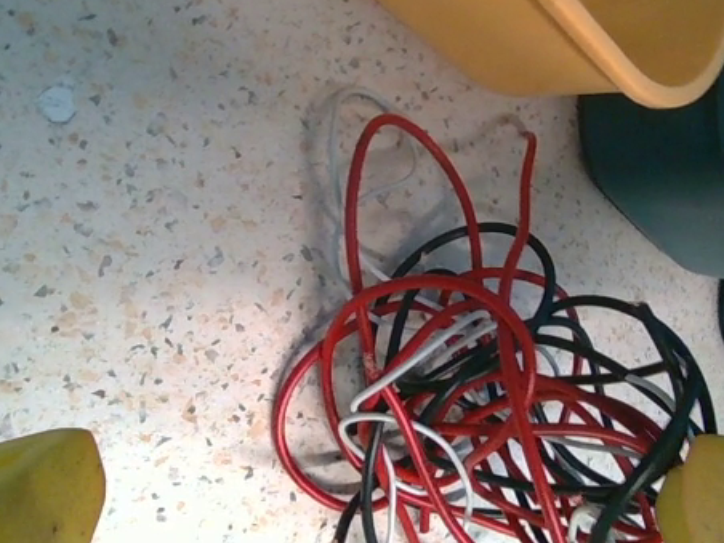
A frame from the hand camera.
Can you tell how far point (x=383, y=106) is from the camera (centimetres)? Leave out the unit.
=> 18.9
Point (x=683, y=143) and point (x=164, y=311): distance (centimetres)? Leave out the unit.
=> 17.6
Point (x=611, y=143) is how far from the camera (centimetres)? Leave out the unit.
=> 23.6
